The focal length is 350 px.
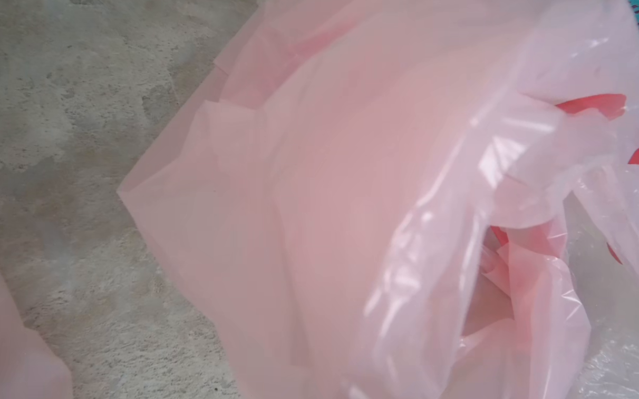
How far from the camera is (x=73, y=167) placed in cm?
19.5

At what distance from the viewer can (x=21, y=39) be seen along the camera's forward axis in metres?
0.19

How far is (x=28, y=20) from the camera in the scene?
7.66 inches

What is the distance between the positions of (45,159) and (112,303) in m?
0.07

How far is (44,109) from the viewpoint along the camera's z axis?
19.4cm

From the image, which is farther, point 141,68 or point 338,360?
point 141,68

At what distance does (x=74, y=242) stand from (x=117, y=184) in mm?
31

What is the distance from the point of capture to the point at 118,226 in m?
0.20

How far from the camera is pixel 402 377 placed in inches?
3.05

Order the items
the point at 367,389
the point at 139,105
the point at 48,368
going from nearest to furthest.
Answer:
1. the point at 367,389
2. the point at 48,368
3. the point at 139,105

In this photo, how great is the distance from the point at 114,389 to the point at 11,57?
159mm

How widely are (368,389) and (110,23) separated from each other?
0.717 ft

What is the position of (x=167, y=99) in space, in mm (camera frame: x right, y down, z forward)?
(-83, -54, 209)

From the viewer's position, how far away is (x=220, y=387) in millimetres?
205

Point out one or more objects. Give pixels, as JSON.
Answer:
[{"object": "lifted pink film", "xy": [369, 171]}]

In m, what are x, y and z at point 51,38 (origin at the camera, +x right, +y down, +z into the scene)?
(-0.134, -0.078, 0.197)

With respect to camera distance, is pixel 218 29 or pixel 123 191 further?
pixel 218 29

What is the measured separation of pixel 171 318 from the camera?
7.95 inches
